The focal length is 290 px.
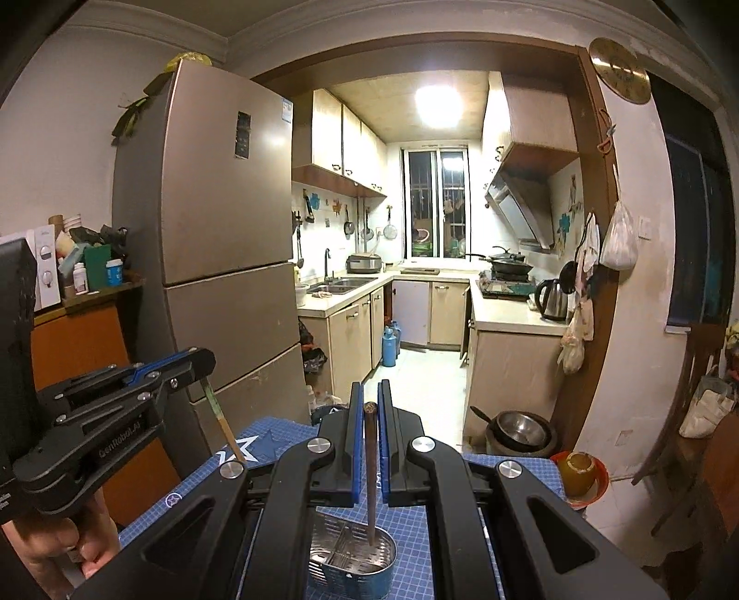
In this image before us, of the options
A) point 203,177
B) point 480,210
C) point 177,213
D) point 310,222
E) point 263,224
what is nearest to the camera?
point 177,213

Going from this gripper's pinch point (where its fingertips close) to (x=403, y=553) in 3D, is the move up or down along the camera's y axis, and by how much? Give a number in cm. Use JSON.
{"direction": "down", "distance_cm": 34.6}

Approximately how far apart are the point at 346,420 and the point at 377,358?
8.043ft

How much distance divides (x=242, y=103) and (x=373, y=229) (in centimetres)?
257.2

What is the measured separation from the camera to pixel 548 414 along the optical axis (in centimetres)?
128.6

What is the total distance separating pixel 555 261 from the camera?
4.898 ft

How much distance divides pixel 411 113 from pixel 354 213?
1.328 meters

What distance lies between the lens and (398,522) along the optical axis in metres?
0.398

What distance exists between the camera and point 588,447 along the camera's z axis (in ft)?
3.149

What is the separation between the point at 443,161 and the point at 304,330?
2556 millimetres

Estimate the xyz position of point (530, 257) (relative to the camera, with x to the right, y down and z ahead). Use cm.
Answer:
(134.5, -47.7, 207.0)

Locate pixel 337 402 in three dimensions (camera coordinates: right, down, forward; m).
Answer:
(-0.189, 0.543, 1.702)

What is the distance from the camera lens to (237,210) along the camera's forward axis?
2.579 ft

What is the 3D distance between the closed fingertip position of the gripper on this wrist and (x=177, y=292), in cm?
72.6

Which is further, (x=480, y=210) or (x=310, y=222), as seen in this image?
(x=480, y=210)

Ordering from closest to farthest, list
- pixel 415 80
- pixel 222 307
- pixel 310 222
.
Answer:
pixel 222 307 < pixel 415 80 < pixel 310 222

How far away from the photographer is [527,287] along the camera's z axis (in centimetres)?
164.5

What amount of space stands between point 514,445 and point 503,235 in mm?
2303

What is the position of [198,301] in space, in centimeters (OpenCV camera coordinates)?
(-47.8, -3.8, 70.2)

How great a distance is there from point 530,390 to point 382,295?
5.113 ft

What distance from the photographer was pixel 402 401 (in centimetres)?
205.4

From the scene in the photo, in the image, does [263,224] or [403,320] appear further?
[403,320]

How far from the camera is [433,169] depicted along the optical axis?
2.924 m

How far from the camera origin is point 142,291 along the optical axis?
2.290ft

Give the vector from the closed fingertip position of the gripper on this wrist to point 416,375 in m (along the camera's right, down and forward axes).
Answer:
(0.424, 0.500, 2.317)

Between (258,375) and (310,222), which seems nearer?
(258,375)

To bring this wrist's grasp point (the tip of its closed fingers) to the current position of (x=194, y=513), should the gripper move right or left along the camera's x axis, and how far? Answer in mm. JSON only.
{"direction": "left", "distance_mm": 42}
